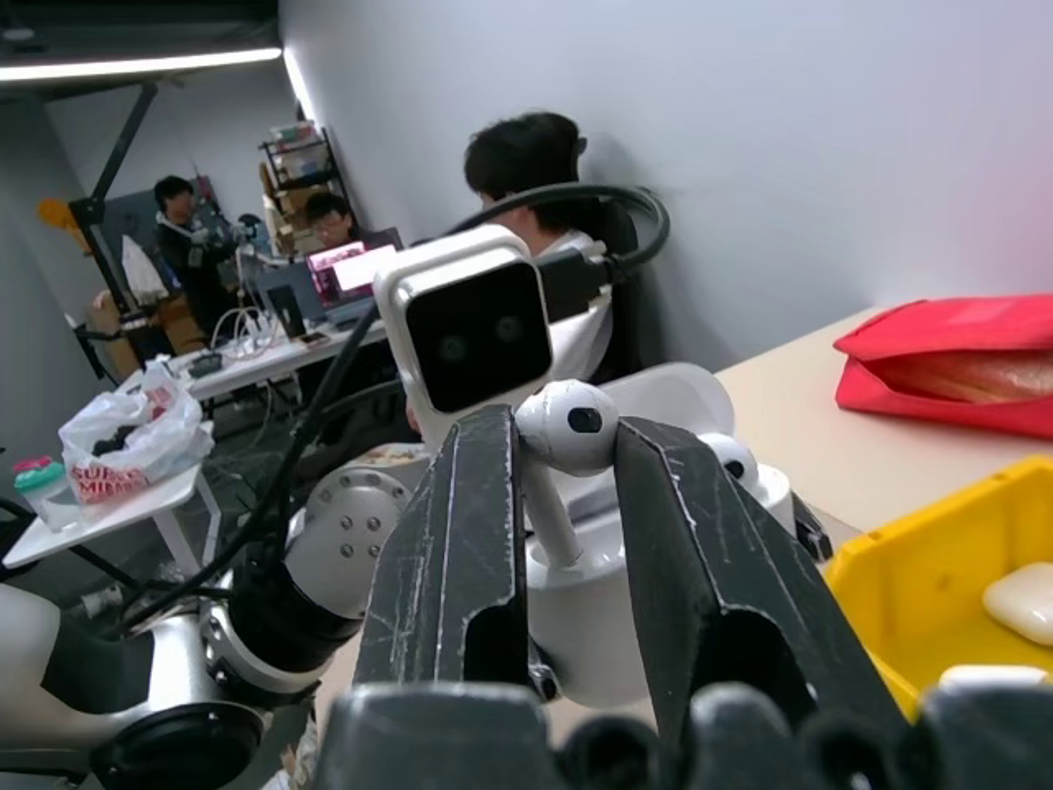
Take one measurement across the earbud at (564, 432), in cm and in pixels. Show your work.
Physical size ≈ 1.4 cm
Endpoints: (560, 469), (571, 381)
Size in the image = √((571 − 560)² + (469 − 381)²) = 89 px
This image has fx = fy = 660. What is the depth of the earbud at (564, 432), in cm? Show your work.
Distance from the camera = focal length × physical size / size in the image = 660 × 1.4 / 89 = 10.4 cm
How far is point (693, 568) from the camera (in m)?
0.06
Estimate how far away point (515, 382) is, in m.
0.20
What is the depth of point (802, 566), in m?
0.06
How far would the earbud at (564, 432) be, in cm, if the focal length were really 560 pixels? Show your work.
Distance from the camera = focal length × physical size / size in the image = 560 × 1.4 / 89 = 8.8 cm
